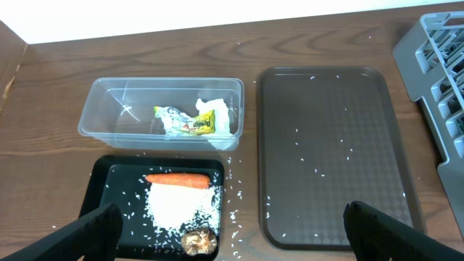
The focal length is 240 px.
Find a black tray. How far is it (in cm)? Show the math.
Location: (329, 101)
Endpoints: (258, 159), (404, 157)
Span in the image = √((404 - 258)² + (159 - 157)²) = 146 px
Actual span ≈ 30.4 cm
Distance = focal length · actual span / span in the image = 240 · 30.4 / 146 = 50.0 cm
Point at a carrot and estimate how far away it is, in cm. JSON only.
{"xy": [192, 180], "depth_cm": 46.6}
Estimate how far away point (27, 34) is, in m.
0.65
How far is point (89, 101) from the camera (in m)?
0.47
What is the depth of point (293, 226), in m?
0.45
